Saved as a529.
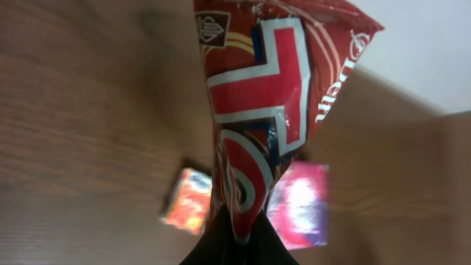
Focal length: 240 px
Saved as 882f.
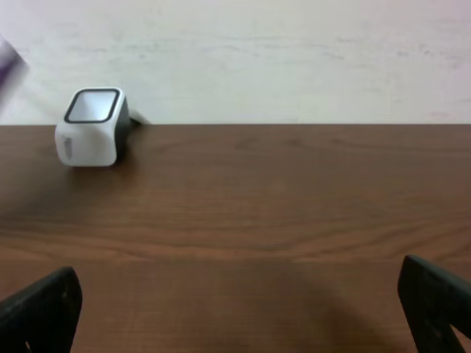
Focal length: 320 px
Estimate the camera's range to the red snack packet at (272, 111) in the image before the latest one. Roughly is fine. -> About 6 centimeters.
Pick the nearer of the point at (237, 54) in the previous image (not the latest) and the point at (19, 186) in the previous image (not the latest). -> The point at (237, 54) in the previous image (not the latest).
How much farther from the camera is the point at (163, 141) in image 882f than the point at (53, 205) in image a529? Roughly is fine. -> 28 centimeters.
